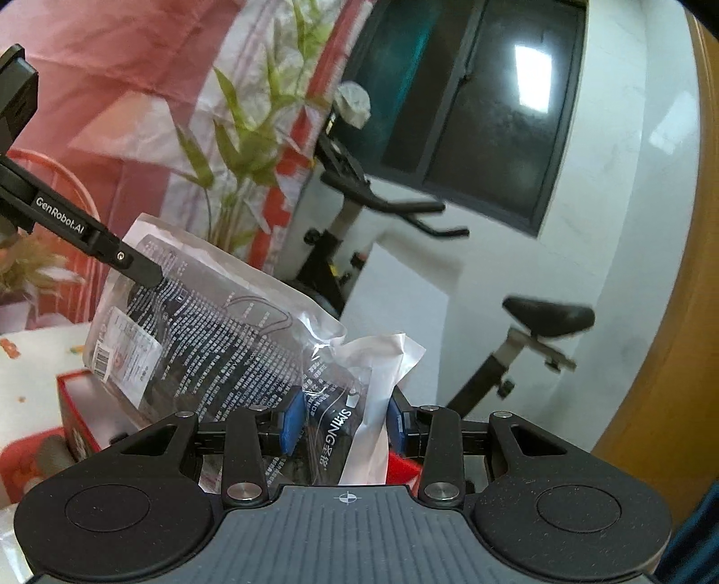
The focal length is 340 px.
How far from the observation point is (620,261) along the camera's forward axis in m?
0.75

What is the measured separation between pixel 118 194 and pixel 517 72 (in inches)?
58.31

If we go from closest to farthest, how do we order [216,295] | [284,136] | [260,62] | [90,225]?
[90,225] < [216,295] < [260,62] < [284,136]

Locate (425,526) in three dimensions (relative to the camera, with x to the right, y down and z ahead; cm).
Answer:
(1.5, 3.9, 5.2)

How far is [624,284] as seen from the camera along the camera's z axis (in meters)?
0.66

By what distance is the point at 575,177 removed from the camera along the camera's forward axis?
0.84 metres

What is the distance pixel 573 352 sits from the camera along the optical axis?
89.7cm

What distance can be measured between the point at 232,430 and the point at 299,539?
0.147 ft

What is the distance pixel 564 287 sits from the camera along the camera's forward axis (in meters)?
0.91

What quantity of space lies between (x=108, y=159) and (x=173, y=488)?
23.19 inches

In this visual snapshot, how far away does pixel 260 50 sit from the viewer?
1.752ft

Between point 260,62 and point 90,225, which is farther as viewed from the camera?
point 260,62

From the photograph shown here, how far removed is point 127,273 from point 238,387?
0.334 ft

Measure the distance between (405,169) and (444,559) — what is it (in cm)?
143.0

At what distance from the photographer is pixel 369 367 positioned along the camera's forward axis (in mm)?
142

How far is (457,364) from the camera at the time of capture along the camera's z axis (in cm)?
107.5

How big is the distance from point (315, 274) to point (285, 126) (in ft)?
1.47

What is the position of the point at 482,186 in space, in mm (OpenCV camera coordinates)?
(524, -487, 1142)

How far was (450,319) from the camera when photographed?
1.08 metres

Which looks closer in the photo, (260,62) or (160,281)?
(160,281)

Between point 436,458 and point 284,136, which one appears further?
point 284,136

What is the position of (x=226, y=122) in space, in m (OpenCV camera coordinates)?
(-0.245, -0.393, 0.580)

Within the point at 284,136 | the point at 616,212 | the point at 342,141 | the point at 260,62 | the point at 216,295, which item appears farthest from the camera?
the point at 342,141
